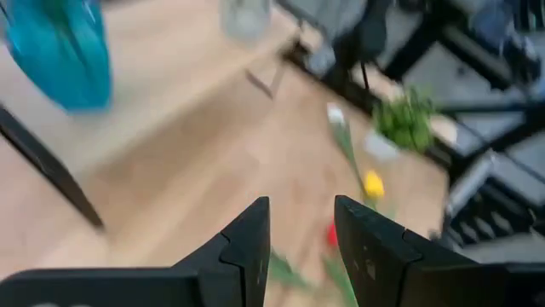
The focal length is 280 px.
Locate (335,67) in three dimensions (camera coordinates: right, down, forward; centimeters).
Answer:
(14.2, -20.7, 64.5)

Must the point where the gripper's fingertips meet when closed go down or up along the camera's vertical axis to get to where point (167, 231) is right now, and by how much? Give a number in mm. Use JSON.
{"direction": "down", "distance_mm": 90}

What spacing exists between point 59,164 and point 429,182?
672 mm

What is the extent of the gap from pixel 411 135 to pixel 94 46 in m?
0.496

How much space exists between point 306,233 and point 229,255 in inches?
16.77

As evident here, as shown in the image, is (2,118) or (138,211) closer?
(2,118)

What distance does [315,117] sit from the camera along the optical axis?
2.012 ft

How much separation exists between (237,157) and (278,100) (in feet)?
0.585

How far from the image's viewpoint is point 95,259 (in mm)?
355

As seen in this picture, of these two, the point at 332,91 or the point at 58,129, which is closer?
the point at 58,129

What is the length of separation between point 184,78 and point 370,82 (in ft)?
1.785

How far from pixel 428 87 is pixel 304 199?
239.7cm

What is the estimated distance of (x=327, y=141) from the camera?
588 millimetres

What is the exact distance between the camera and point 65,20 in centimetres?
21.8

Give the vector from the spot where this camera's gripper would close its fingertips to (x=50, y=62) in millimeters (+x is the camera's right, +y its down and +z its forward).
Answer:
(-199, -98, 120)

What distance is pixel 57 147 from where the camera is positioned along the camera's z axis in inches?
10.49

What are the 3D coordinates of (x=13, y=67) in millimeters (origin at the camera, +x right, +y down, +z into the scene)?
(-280, -94, 292)

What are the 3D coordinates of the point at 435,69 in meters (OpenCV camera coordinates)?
(1.525, -0.821, 2.590)

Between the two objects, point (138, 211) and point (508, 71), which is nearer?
point (138, 211)

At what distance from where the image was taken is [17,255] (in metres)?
0.331

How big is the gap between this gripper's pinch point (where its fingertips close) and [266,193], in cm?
37.6

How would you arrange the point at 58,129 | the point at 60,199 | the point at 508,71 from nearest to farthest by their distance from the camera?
the point at 58,129, the point at 60,199, the point at 508,71

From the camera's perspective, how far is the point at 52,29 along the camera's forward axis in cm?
21.7

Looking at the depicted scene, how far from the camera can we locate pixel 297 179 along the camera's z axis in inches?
20.35

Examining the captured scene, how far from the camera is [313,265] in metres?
0.444

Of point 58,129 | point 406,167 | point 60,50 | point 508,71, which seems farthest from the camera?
point 508,71

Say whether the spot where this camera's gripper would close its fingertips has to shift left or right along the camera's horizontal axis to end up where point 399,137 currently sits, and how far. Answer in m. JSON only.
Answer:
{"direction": "right", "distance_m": 0.228}
